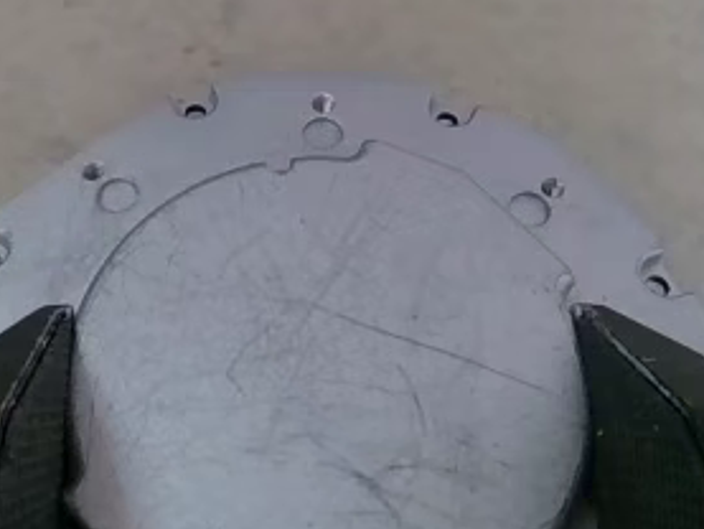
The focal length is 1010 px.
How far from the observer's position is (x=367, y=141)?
0.120 metres

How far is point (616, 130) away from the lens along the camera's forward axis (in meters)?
0.169

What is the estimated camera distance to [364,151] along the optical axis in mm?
119

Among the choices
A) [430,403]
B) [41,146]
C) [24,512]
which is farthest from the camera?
[41,146]

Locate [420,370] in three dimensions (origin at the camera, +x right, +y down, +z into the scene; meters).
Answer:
(0.007, 0.011, 0.106)

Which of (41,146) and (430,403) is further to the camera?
(41,146)

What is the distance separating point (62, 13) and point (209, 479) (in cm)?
10.7

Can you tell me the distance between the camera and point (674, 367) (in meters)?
0.095

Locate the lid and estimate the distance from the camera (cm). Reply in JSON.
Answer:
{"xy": [316, 423], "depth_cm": 10.1}

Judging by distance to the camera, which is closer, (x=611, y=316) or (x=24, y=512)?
(x=24, y=512)

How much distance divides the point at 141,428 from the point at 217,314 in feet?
0.048

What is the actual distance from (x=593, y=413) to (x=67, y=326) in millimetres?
54

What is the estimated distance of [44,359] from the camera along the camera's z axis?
0.092m

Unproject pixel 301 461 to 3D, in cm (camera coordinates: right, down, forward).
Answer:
(-0.5, 1.9, 9.9)

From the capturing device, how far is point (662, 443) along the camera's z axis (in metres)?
0.089

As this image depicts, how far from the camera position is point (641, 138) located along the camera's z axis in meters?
0.168

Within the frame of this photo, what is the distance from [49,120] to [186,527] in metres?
0.088

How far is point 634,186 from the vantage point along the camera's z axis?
0.163 meters
